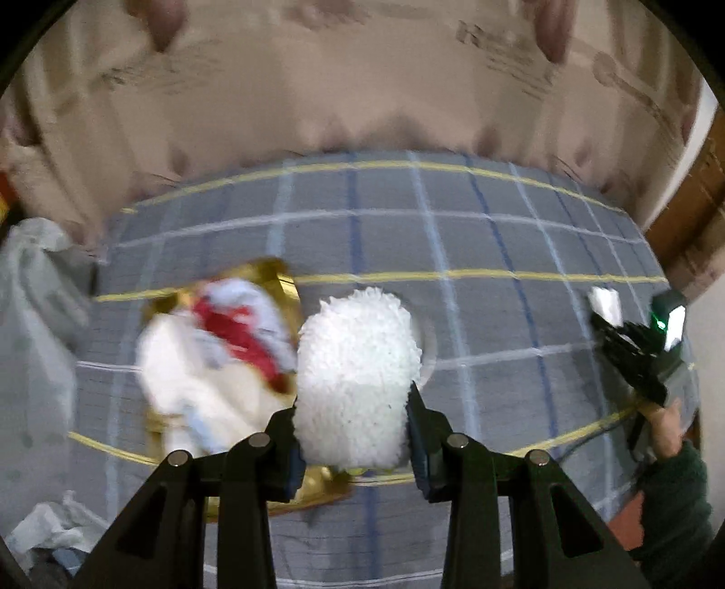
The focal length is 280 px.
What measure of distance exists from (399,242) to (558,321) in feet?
0.784

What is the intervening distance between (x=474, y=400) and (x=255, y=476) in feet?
0.810

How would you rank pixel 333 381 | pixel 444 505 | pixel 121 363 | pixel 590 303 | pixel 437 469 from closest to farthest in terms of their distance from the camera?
pixel 437 469
pixel 333 381
pixel 444 505
pixel 121 363
pixel 590 303

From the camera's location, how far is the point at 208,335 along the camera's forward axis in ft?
0.729

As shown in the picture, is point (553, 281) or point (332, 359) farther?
point (553, 281)

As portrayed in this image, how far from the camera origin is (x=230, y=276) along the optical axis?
27.2 cm

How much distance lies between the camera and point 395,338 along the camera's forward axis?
0.107 metres

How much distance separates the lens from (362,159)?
414 millimetres

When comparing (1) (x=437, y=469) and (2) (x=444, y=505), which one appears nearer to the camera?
(1) (x=437, y=469)

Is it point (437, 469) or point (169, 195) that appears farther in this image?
point (169, 195)

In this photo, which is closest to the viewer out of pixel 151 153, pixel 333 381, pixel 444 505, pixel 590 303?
pixel 333 381

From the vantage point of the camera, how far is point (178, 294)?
26.1 centimetres

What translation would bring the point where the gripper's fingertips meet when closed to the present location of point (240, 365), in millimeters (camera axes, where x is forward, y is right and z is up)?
(81, -96, -9)

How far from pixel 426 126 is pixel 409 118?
0.108 ft

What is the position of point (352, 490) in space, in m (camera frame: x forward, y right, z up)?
(0.214, -0.005, -0.161)

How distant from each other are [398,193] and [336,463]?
38.6 centimetres

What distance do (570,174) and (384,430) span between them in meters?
0.702

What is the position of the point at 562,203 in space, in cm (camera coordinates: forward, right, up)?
(40.9, 40.6, 21.6)

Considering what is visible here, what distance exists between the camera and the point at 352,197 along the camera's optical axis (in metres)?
0.381

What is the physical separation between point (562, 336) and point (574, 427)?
0.387 feet

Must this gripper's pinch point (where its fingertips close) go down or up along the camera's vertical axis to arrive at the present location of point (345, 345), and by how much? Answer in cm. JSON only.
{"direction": "up", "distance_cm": 2.2}

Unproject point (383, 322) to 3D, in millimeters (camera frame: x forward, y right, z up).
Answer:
(109, 10, -4)

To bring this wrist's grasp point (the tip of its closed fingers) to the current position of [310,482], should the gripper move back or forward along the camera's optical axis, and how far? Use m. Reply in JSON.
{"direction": "forward", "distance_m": 0.086}

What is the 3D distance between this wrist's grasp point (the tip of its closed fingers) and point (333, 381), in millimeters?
37

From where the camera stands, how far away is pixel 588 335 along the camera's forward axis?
0.942ft

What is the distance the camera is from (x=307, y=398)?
93 millimetres

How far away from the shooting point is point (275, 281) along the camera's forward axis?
0.271 m
